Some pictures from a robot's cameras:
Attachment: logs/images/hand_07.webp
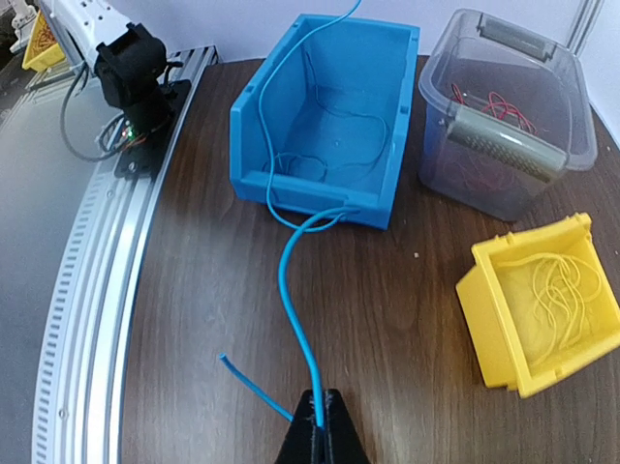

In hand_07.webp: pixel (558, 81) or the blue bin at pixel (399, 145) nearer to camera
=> the blue bin at pixel (399, 145)
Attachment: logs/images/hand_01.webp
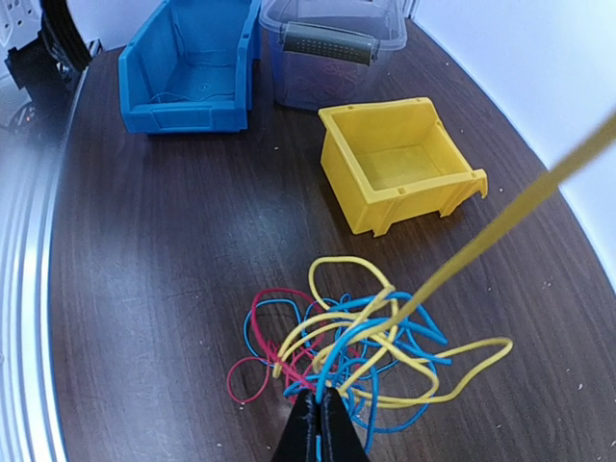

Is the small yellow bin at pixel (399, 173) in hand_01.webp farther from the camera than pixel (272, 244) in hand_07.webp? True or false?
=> true
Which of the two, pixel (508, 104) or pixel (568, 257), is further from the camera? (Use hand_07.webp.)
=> pixel (508, 104)
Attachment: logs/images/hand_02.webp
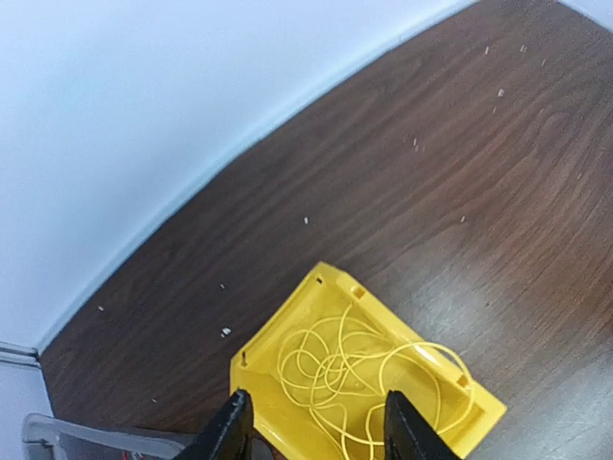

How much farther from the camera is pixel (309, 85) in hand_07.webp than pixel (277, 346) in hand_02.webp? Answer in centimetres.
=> 17.0 centimetres
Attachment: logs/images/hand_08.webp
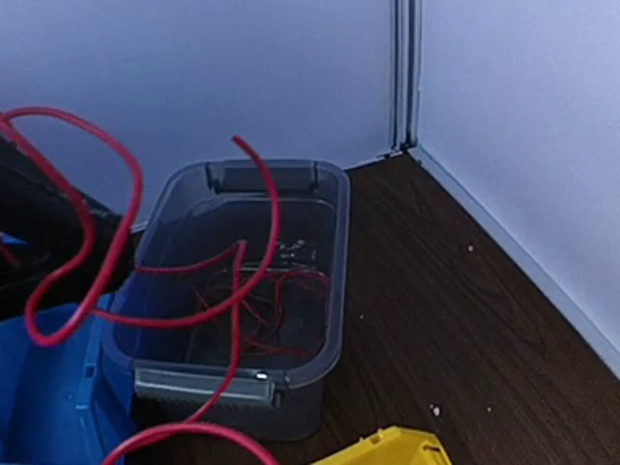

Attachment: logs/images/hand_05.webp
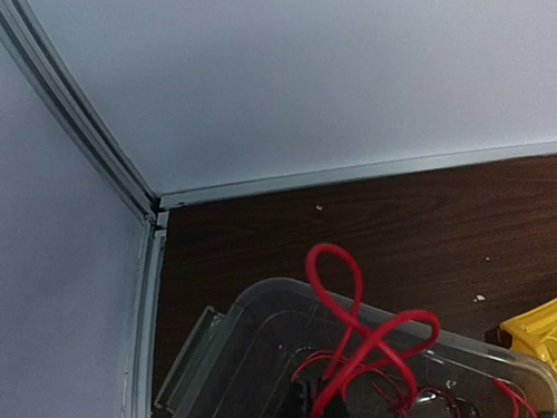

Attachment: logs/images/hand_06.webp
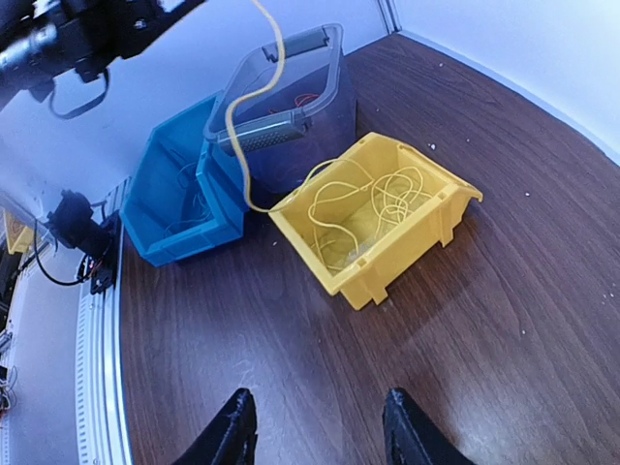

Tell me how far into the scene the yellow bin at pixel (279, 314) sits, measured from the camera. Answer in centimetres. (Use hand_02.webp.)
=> approximately 26.7 centimetres
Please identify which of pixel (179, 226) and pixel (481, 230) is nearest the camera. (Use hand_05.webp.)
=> pixel (481, 230)
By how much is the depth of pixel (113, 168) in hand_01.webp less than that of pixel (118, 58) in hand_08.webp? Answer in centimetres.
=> 22.2 centimetres
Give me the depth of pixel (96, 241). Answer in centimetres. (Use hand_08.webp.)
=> approximately 10.9 centimetres
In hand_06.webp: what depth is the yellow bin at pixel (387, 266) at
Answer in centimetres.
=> approximately 28.3 centimetres
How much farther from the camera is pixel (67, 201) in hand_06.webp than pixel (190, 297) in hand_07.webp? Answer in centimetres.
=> 15.3 centimetres
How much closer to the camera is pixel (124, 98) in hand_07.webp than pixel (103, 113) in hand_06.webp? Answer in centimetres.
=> 23.8 centimetres
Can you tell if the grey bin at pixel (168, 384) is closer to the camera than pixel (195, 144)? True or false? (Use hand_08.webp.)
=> true
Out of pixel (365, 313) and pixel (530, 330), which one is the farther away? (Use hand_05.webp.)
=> pixel (530, 330)
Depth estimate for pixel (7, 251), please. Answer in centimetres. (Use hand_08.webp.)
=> approximately 11.8 centimetres
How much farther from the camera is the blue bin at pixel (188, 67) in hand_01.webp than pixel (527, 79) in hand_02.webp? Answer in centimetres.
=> 13.8 centimetres
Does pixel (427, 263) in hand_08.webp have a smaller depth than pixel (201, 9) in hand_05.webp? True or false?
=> false
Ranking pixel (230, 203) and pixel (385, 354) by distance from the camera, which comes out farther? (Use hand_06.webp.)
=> pixel (230, 203)
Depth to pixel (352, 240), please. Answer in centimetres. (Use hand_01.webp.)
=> approximately 33.2 centimetres
